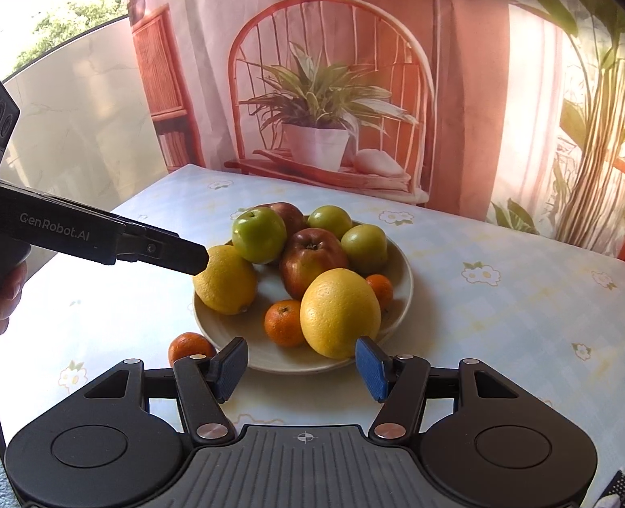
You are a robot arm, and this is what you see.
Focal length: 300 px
(1) In this picture, how far from the camera is point column 474, row 180? Tell me briefly.
Solution: Roughly 17.4 inches.
(2) What depth does the camera see point column 233, row 162 at? Tell me briefly.
Solution: Around 26.7 inches.
(3) Depth estimate for point column 504, row 246, please. Tell me briefly.
Solution: Looks like 12.4 inches.
(4) What's the range from the camera to point column 438, row 134? Tell me briefly.
Solution: 16.6 inches or so.
(5) Let me know the depth of point column 261, row 343. Tell me briefly.
Solution: It's roughly 9.2 inches from the lens.
(6) the depth at point column 212, row 193? Tell me briefly.
Solution: Roughly 18.9 inches.
(7) Point column 89, row 314 — depth? Tell me briefly.
Solution: Looks like 11.0 inches.
